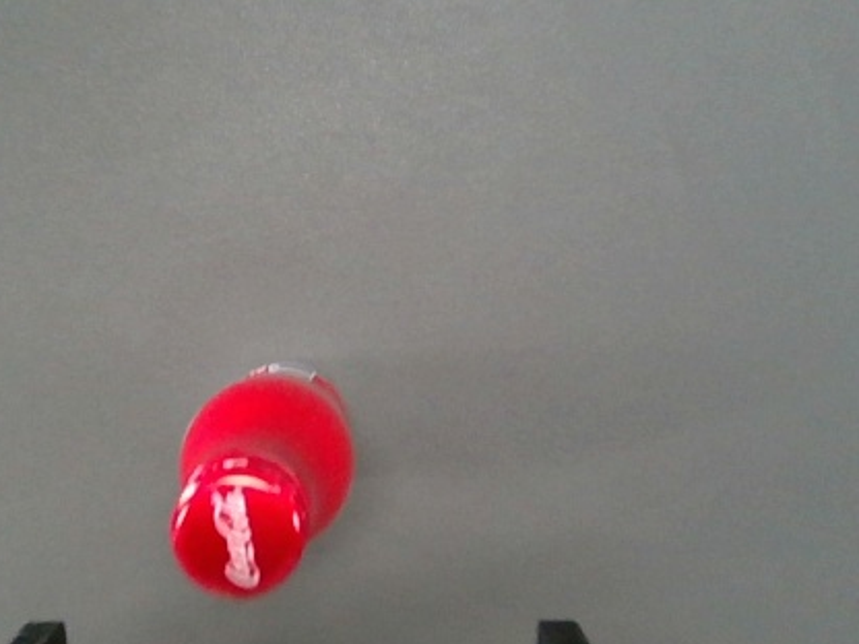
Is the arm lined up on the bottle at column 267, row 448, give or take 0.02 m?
nope
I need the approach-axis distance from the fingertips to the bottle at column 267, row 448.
0.032 m
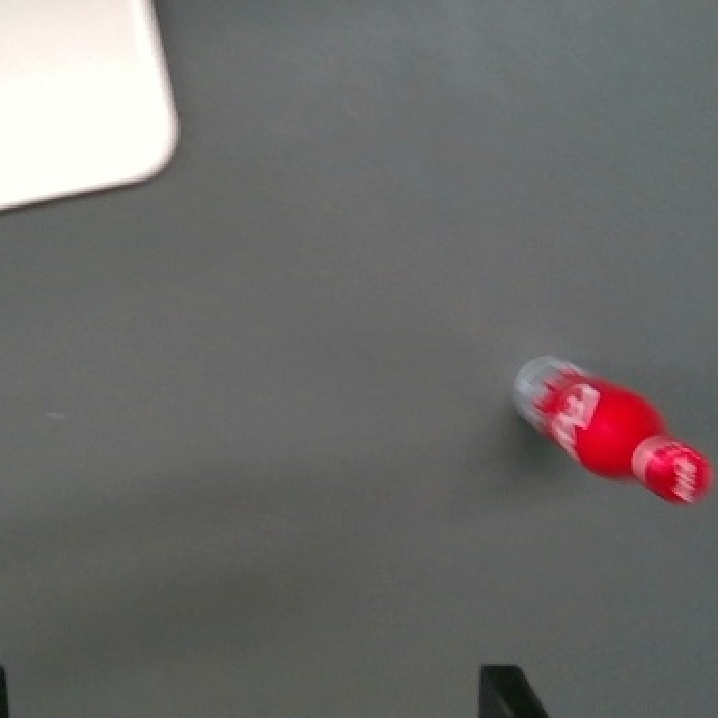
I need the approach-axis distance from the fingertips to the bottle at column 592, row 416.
0.297 m
